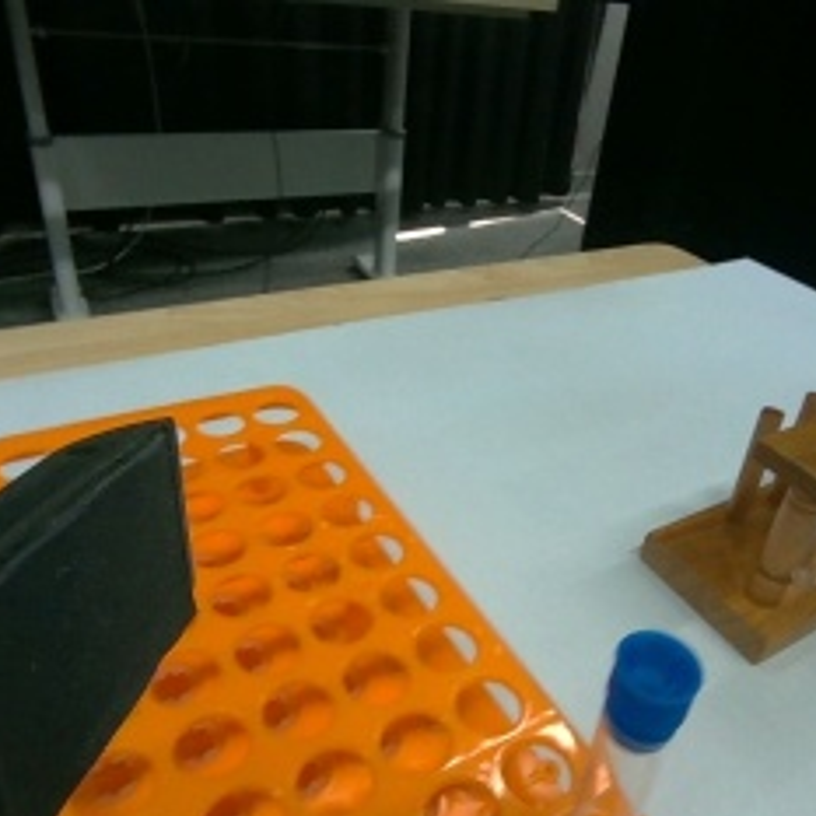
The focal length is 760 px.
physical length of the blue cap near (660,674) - 21 millimetres
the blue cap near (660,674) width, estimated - 13 millimetres
